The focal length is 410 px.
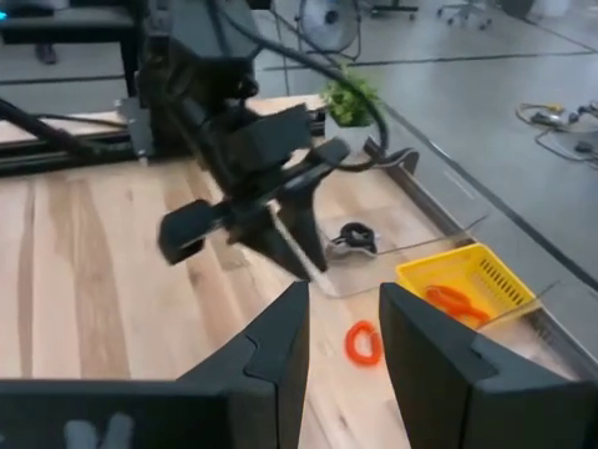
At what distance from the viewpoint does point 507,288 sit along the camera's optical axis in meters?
0.529

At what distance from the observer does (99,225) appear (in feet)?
1.911

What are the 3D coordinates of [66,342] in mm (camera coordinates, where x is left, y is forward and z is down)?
(256, 445, 130)

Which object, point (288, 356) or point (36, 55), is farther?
point (36, 55)

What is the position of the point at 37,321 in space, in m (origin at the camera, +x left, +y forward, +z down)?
(0.296, 0.459, 0.110)

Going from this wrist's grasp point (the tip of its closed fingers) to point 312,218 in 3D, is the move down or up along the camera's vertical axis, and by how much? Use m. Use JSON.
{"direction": "up", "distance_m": 0.024}

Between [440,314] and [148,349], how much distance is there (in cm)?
43.3

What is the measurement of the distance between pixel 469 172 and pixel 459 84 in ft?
4.751

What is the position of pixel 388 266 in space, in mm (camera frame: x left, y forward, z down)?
(-130, 587, 61)

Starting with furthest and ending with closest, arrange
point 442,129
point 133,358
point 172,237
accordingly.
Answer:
point 442,129 > point 133,358 > point 172,237

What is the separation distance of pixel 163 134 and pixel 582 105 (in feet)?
13.036

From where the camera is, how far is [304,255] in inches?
13.87

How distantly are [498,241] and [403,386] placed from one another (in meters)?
2.182

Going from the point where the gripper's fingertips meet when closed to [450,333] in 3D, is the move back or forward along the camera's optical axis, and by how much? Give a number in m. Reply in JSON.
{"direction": "back", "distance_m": 0.035}

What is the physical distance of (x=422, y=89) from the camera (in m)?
3.355

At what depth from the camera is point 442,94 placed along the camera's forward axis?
3.333 metres

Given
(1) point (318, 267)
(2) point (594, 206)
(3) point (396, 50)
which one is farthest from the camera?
(3) point (396, 50)

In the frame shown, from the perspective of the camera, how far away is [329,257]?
58.7 cm

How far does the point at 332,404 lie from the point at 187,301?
0.699 feet

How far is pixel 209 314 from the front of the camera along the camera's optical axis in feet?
1.615

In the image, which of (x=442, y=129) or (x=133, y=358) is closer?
(x=133, y=358)

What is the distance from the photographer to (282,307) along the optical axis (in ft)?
0.290

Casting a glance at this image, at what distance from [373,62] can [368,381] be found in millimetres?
3666

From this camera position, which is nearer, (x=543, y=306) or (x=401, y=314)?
(x=401, y=314)

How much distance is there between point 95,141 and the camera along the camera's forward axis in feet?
2.285

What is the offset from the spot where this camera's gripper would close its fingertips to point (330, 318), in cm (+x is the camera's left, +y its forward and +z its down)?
(-2.8, 40.0, 10.0)

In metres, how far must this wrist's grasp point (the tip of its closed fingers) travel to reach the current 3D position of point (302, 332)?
0.030
